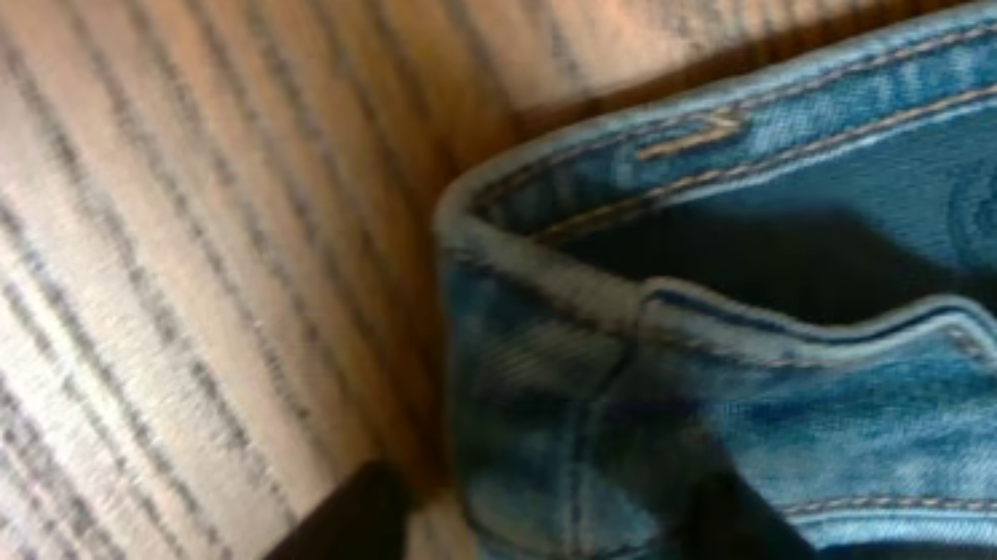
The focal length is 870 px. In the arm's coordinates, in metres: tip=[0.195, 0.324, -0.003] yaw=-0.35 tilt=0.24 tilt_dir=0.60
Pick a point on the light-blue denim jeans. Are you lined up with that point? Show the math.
Light-blue denim jeans: at (966, 277)
Going straight down, the gripper lands at: (545, 508)
Gap right in the image ≈ 0.046 m
Gap up in the image ≈ 0.025 m
Image right, in the arm's axes = (cos(yaw), sin(yaw)) = (cos(-0.35), sin(-0.35)) = (0.939, -0.343)
Image up, in the arm's axes = (-sin(yaw), cos(yaw)) = (0.343, 0.939)
Move = gap right · image right + gap up · image up = 0.046 · (0.939, -0.343) + 0.025 · (0.343, 0.939) = (0.052, 0.008) m
New position = tip + move = (0.195, 0.324) + (0.052, 0.008) = (0.247, 0.332) m
Distance to move = √(0.052² + 0.008²) = 0.053 m
Lined up (within 0.02 m)? 0.053 ≥ 0.02, so no
